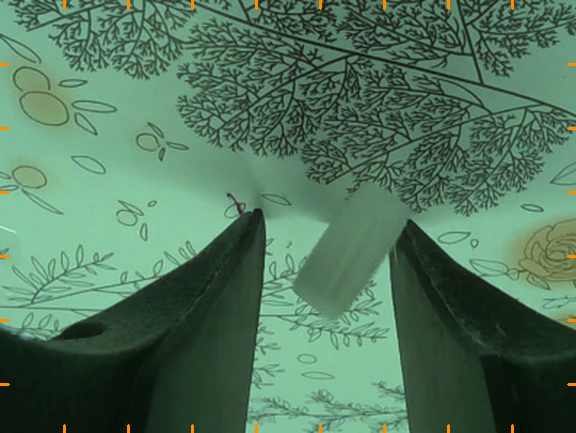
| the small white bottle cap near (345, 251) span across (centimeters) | 1.5 |
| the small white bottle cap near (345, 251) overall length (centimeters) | 3.3 |
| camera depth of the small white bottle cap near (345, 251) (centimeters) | 13.4 |
